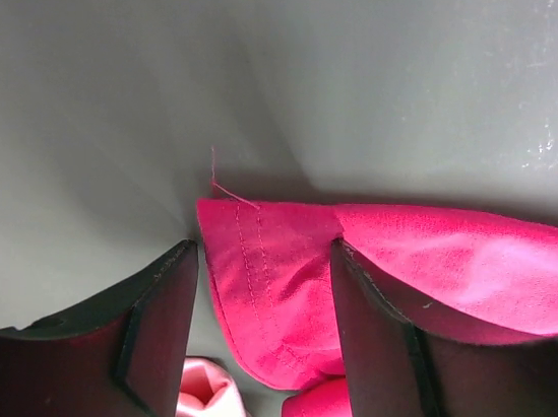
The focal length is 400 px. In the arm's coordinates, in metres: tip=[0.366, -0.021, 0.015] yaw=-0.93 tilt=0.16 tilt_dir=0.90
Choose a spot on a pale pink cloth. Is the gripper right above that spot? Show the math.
Pale pink cloth: at (209, 403)
Where the gripper would land: (261, 249)
Offset right in the image ≈ -0.028 m
Offset up in the image ≈ -0.106 m
Image right, in the arm's axes = (cos(yaw), sin(yaw)) = (cos(-0.93), sin(-0.93)) = (0.598, -0.802)
Image up, in the arm's axes = (-sin(yaw), cos(yaw)) = (0.802, 0.598)
Move = offset right × image right + offset up × image up = -0.028 × (0.598, -0.802) + (-0.106) × (0.802, 0.598) = (-0.102, -0.041) m
New position = tip + move = (0.366, -0.021) + (-0.102, -0.041) = (0.264, -0.062) m
Distance to move = √((-0.102)² + (-0.041)²) = 0.110 m
Lined up (within 0.02 m)? 0.110 ≥ 0.02, so no
